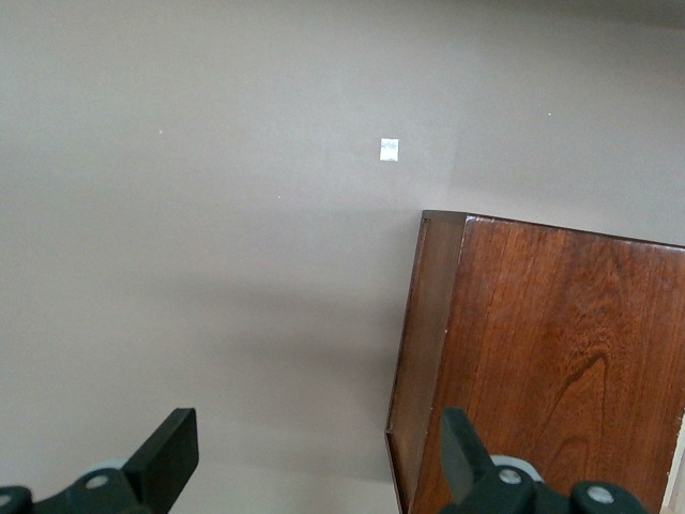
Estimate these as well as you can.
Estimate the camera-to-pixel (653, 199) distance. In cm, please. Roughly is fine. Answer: 59 centimetres
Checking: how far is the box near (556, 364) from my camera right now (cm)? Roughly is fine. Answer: 40 centimetres
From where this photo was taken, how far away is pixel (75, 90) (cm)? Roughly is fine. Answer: 56 centimetres
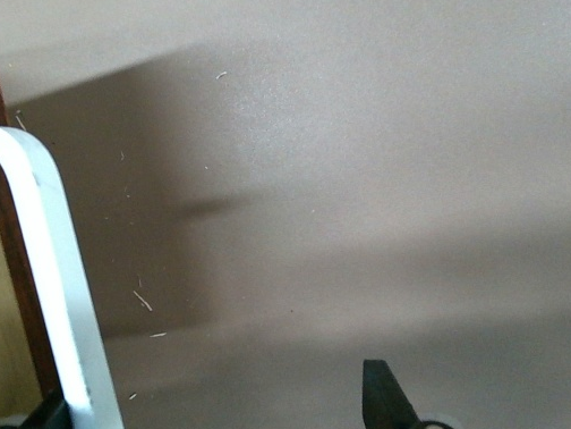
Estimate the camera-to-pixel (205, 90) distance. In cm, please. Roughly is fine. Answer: 26 centimetres
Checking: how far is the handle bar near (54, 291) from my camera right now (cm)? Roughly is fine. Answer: 12 centimetres
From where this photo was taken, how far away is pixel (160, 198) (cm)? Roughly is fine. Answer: 27 centimetres
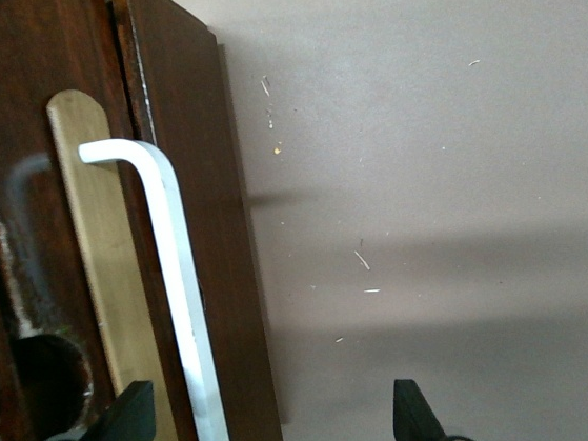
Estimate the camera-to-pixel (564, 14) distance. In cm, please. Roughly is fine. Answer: 25 centimetres
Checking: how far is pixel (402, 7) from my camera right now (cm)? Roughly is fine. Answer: 27 centimetres
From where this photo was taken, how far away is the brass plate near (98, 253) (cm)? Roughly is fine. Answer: 16 centimetres
